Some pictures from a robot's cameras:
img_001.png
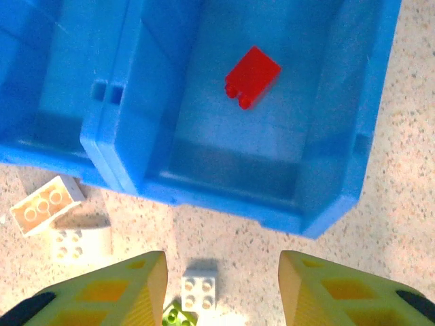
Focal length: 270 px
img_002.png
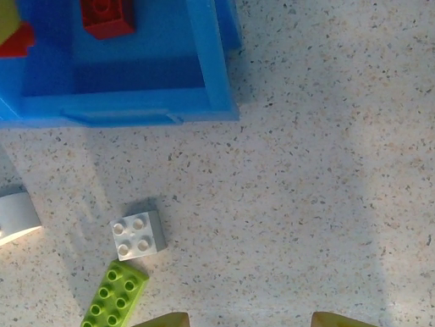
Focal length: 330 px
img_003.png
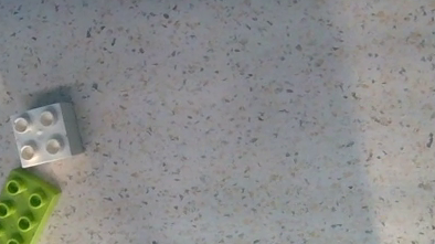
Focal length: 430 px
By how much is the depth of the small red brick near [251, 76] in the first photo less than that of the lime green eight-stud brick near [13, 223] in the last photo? 3.6 cm.
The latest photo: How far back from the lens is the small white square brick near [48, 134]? Roughly 24.4 cm.
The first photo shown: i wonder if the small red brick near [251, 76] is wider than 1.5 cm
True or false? True.
